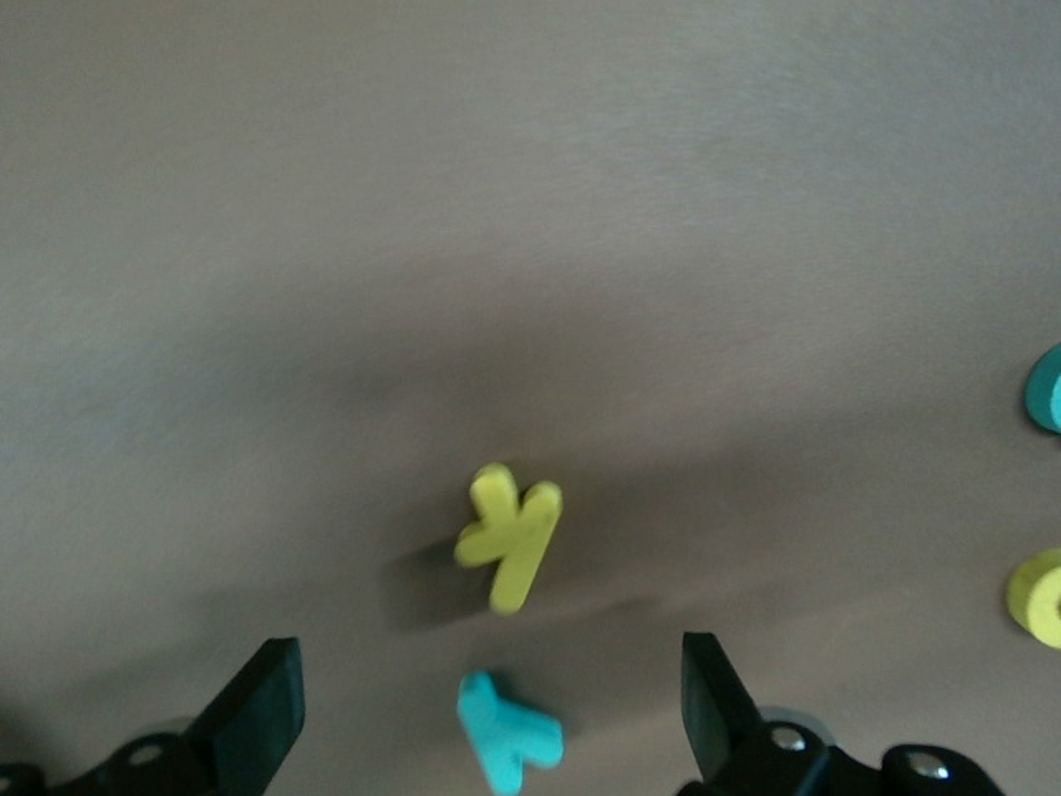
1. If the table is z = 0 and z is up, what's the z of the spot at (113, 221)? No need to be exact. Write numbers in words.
Zero centimetres
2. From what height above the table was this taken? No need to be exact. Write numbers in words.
Fifteen centimetres
